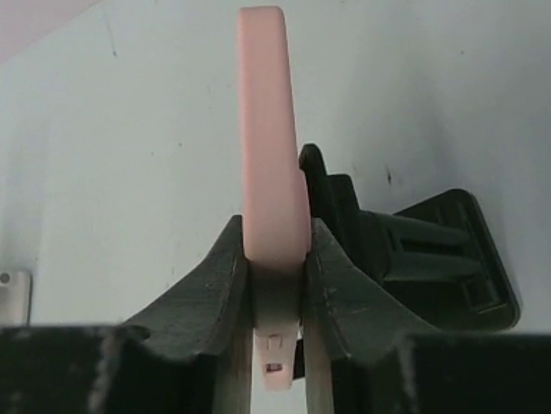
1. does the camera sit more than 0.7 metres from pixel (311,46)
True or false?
False
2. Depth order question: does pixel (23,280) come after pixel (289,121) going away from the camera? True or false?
True
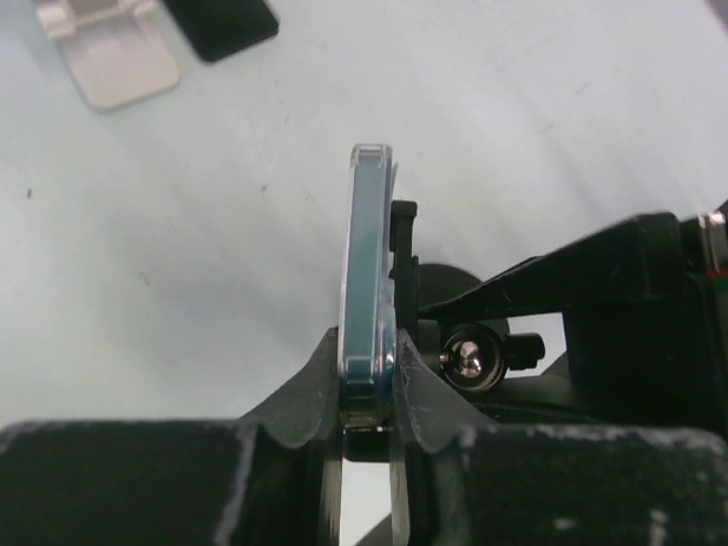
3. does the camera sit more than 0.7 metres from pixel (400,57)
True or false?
False
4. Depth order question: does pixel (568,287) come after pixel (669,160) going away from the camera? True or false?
False
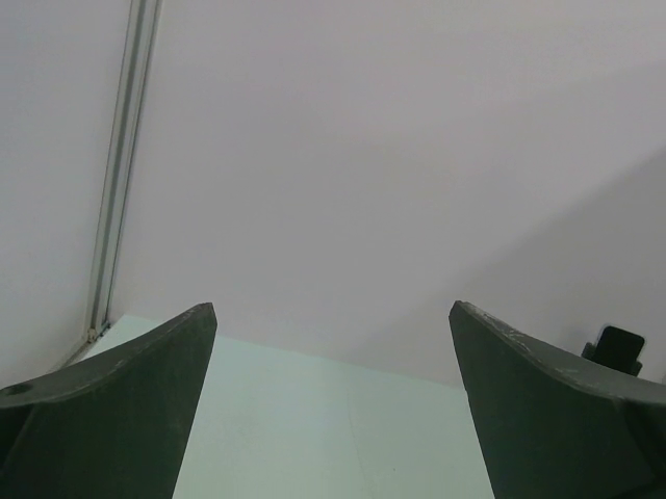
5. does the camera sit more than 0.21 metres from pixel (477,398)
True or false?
False
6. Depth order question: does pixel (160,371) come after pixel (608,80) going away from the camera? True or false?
False
